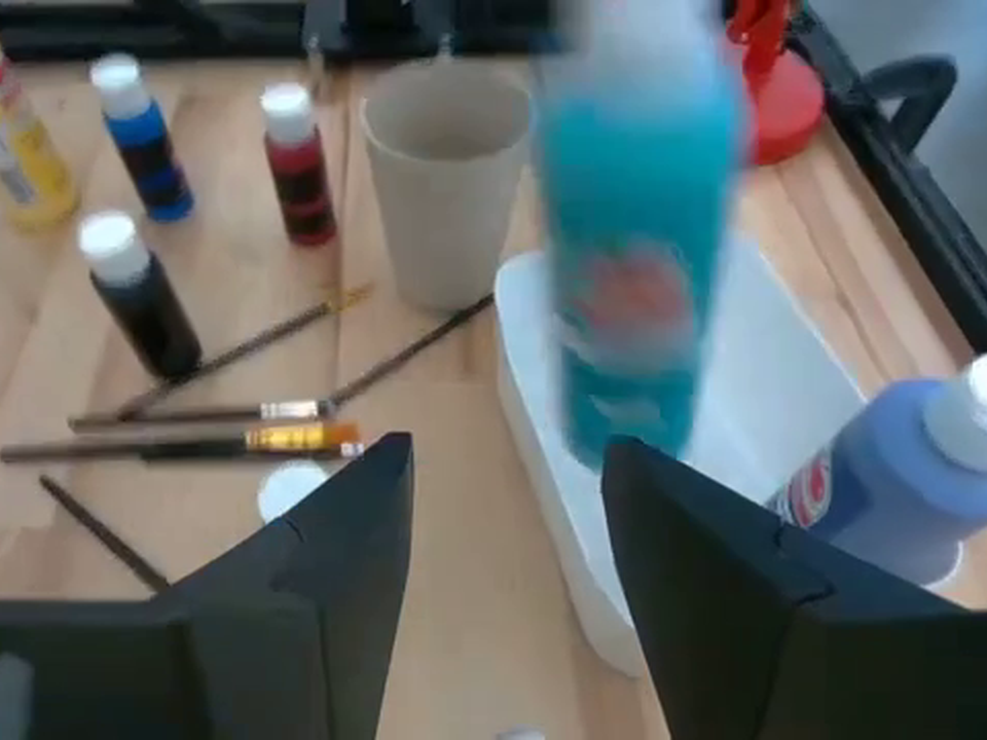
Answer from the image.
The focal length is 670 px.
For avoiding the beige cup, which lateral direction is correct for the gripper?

right

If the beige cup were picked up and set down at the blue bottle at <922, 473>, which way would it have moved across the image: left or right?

right

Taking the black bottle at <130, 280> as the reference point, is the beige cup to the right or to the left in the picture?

right

